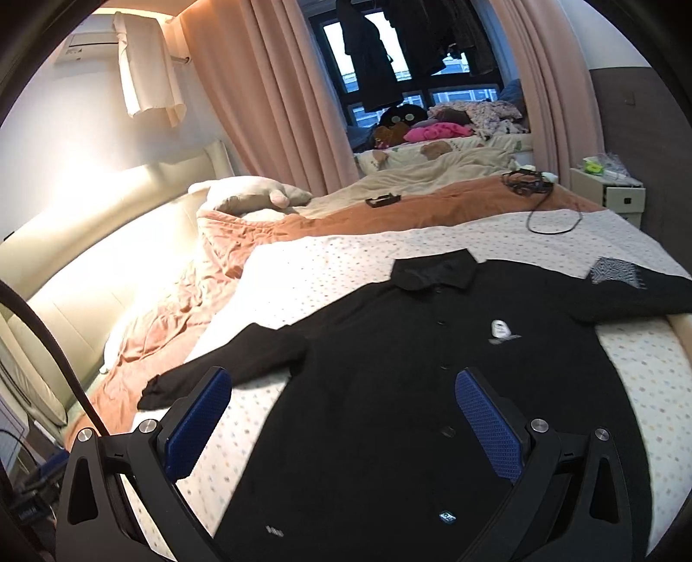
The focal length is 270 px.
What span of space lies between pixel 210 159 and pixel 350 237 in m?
1.35

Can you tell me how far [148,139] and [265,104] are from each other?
0.74m

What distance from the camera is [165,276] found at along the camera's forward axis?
1018 millimetres

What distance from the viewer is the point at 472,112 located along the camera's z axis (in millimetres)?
1272

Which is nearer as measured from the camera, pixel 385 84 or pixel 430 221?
pixel 430 221

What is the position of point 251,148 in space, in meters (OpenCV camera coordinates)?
(-0.599, -0.912, 1.545)

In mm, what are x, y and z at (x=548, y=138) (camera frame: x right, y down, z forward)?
(1160, -850, 1038)

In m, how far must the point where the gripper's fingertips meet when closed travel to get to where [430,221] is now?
0.70

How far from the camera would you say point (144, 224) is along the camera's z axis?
100.1 cm

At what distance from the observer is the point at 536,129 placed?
41.75 inches

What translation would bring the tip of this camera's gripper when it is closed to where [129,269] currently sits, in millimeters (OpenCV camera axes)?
(-897, -117, 754)

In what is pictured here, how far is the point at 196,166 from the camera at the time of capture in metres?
1.37

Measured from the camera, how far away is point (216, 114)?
1.39 metres

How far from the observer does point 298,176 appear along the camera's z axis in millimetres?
1608

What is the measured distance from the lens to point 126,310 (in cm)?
83.8

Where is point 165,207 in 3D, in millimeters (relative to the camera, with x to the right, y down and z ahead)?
(-906, -413, 1134)

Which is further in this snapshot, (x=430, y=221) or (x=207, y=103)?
(x=207, y=103)

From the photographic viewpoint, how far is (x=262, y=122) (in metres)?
1.42

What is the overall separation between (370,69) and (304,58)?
23.52 inches

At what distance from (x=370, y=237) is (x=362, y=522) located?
63.8cm

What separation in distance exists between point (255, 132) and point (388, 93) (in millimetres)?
977

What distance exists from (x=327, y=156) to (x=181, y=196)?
875mm

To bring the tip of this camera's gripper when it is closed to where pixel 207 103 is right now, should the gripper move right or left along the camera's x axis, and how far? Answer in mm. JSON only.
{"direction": "left", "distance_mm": 906}
